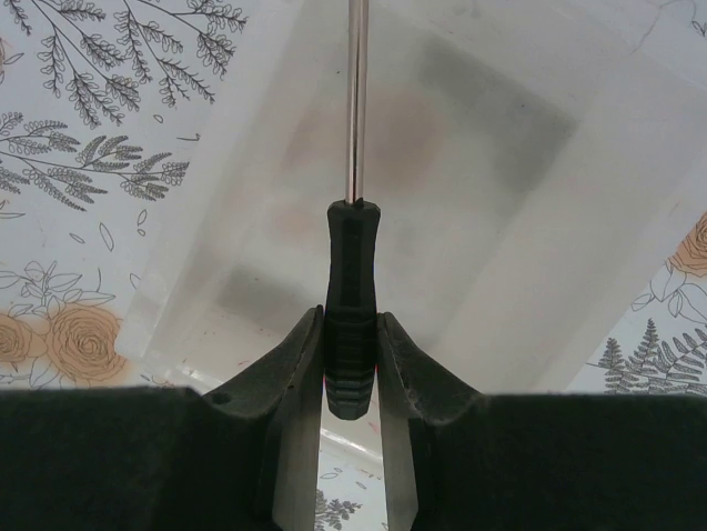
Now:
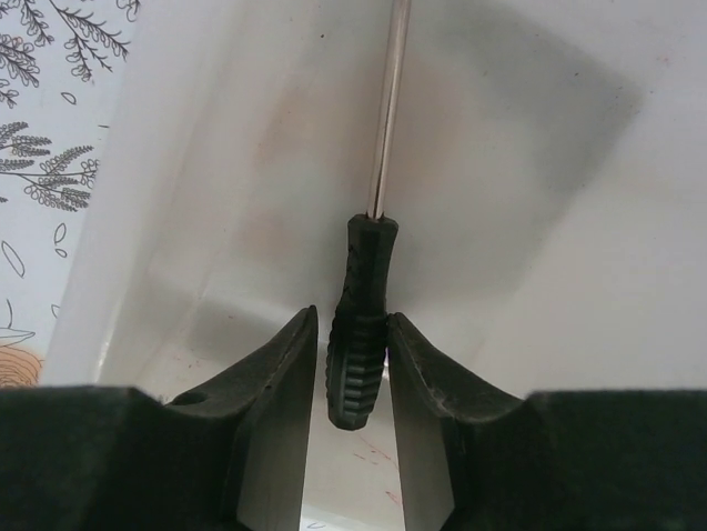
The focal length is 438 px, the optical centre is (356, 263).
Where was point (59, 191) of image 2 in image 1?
[144, 185]
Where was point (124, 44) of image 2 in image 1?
[200, 82]
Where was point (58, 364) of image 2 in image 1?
[129, 323]
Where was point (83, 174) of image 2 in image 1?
[163, 173]
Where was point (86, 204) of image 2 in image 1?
[162, 196]
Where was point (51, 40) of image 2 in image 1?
[150, 79]
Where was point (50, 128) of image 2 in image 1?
[143, 140]
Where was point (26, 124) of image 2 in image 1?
[127, 137]
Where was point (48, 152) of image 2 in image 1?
[140, 157]
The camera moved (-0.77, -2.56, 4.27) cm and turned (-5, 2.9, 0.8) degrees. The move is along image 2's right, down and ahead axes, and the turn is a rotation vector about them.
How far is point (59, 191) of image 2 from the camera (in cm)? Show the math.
Same point in image 1: (144, 185)
Lens distortion: small
With the camera's turn undone = (144, 185) rotated by (5, -2.9, -0.8) degrees = (110, 145)
Parallax in x = 110 - 59 = 51 px
Pixels from centre = 110 - 356 = -246 px
Depth = (focal length × move right - pixels from centre × move ahead) / parallax = (438 × (-0.77) - (-246) × 4.27) / 51 = (-337.26 - (-1050.42)) / 51 = 713.16 / 51 = 14.0 cm
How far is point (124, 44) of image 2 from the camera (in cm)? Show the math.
Same point in image 1: (200, 82)
Lens distortion: small
With the camera's turn undone = (200, 82) rotated by (5, -2.9, -0.8) degrees = (164, 34)
Parallax in x = 164 - 124 = 40 px
Pixels from centre = 164 - 356 = -192 px
Depth = (focal length × move right - pixels from centre × move ahead) / parallax = (438 × (-0.77) - (-192) × 4.27) / 40 = (-337.26 - (-819.84)) / 40 = 482.58 / 40 = 12.1 cm
